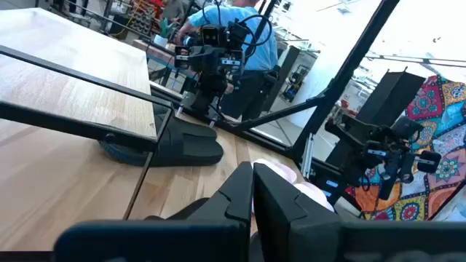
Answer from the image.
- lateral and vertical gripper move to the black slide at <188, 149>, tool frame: left 106 mm, down 141 mm
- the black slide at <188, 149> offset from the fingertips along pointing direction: 346 mm
